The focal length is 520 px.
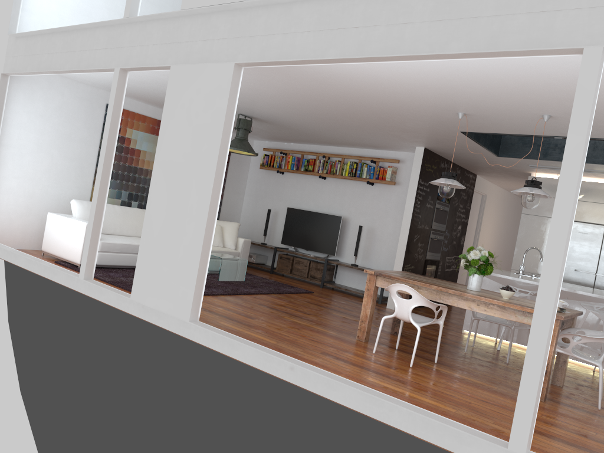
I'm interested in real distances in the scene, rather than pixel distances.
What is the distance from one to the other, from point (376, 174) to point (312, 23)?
5148 millimetres

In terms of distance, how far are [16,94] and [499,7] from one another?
250 inches

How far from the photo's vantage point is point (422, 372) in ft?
15.0

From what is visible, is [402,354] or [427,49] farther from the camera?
[402,354]

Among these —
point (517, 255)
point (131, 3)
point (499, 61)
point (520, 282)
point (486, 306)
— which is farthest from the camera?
point (517, 255)

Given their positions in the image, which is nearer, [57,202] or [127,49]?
[127,49]

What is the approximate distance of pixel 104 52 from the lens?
5.43 m

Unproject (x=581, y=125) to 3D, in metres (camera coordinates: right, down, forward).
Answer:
(1.40, -0.51, 2.63)

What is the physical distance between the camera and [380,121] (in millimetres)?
6577

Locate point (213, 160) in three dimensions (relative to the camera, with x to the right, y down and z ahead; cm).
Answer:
(-70, -53, 418)

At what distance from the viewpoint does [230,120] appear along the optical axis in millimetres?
4200

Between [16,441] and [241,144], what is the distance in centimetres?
516

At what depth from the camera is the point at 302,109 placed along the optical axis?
22.0 ft

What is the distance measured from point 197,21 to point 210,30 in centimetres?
21

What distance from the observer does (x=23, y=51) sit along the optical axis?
6508 millimetres

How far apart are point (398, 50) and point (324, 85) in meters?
1.98

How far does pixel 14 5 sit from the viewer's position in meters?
6.60

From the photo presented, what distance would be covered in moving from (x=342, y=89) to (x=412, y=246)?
3482 mm

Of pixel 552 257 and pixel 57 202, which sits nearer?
pixel 552 257

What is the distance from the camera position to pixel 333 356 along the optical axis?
4.58 meters

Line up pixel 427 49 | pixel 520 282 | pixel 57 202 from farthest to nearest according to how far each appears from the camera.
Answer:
1. pixel 57 202
2. pixel 520 282
3. pixel 427 49

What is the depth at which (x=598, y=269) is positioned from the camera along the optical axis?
25.4ft

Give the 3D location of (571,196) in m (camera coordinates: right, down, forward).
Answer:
(1.35, -0.15, 2.63)
